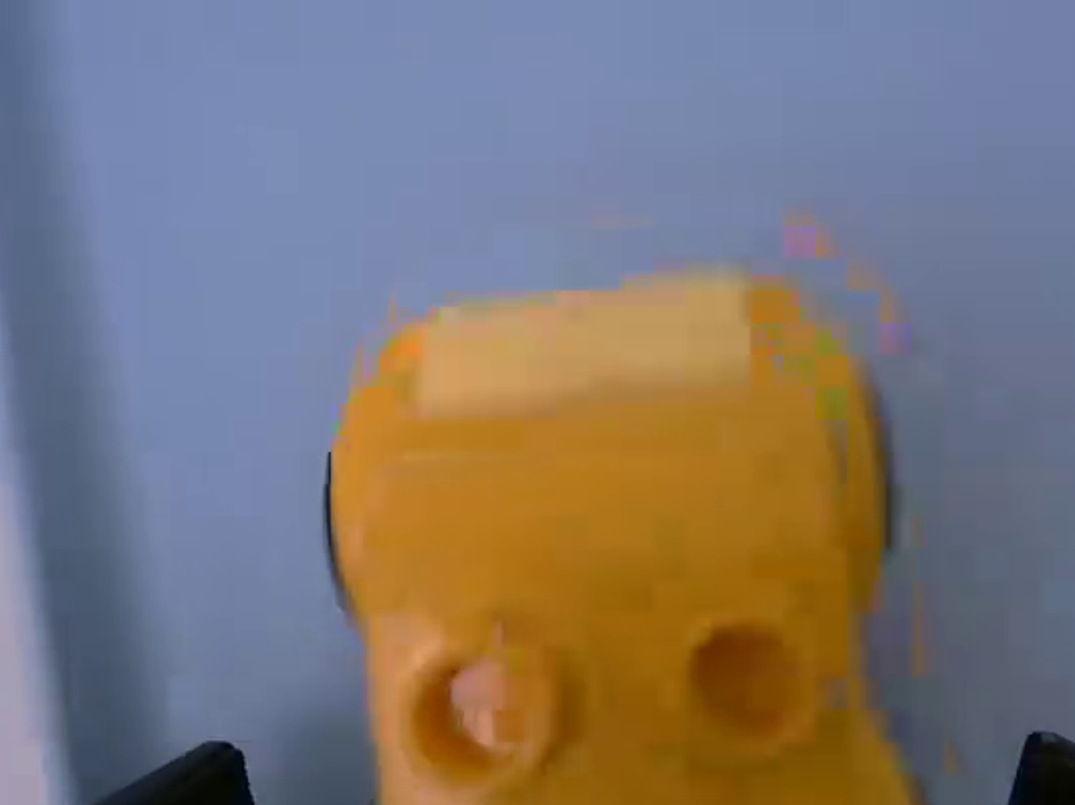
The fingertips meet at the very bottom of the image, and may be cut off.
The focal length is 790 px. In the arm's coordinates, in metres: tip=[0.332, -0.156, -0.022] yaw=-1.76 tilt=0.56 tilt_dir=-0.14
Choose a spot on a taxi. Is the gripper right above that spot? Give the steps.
Taxi: pixel (610, 604)
Going straight down, the gripper lands at: (629, 783)
Offset right in the image: about 0.000 m
Offset up in the image: about 0.022 m
Image right, in the arm's axes = (cos(yaw), sin(yaw)) = (cos(-1.76), sin(-1.76)) = (-0.188, -0.982)
Image up, in the arm's axes = (-sin(yaw), cos(yaw)) = (0.982, -0.188)
Move = offset right * image right + offset up * image up = 0.000 * (-0.188, -0.982) + 0.022 * (0.982, -0.188) = (0.022, -0.004) m
New position = tip + move = (0.332, -0.156) + (0.022, -0.004) = (0.354, -0.160) m
Distance to move = sqrt(0.022^2 + (-0.004)^2) = 0.022 m
Lined up (within 0.02 m)? 0.022 >= 0.02, so no
